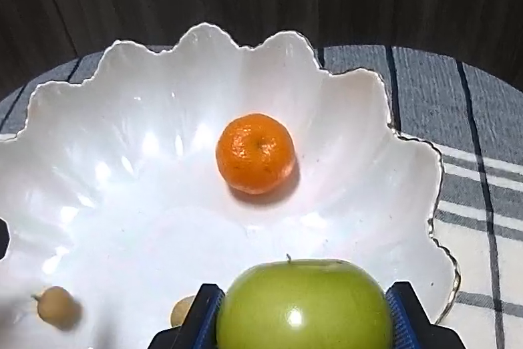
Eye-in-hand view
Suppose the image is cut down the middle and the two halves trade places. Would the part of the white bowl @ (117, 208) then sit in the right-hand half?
Yes.
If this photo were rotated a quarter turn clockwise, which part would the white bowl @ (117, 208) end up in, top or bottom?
Top.
